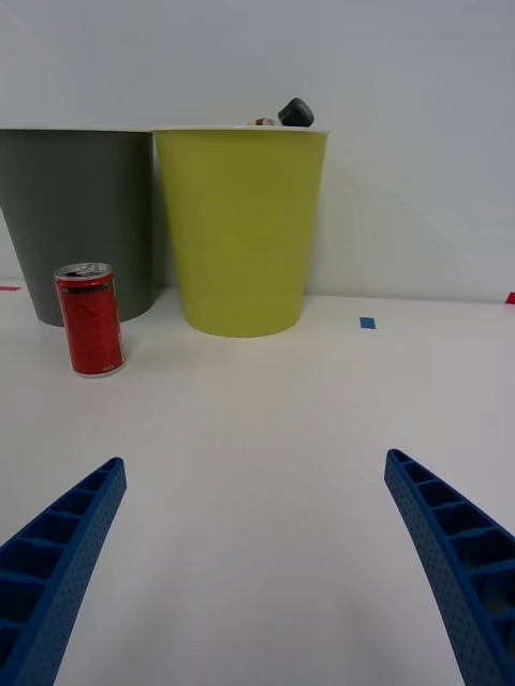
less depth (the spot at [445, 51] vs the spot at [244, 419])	spot at [244, 419]
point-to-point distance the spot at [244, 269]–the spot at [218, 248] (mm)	37
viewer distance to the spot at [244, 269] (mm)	474
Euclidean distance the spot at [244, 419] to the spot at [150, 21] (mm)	498
